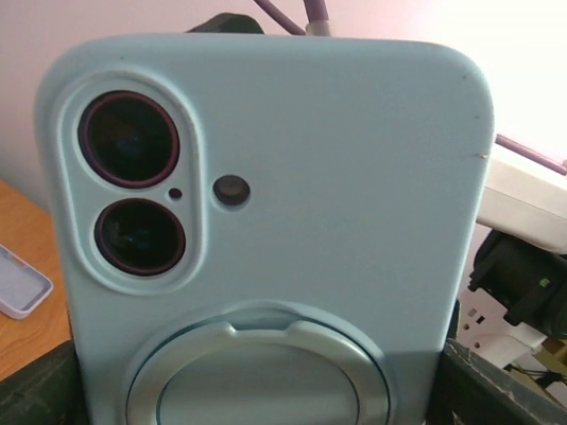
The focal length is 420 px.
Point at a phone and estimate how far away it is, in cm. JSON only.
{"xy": [265, 197], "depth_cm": 6.8}
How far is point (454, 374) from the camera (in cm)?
7.2
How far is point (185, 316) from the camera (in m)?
0.075
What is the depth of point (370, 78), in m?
0.062
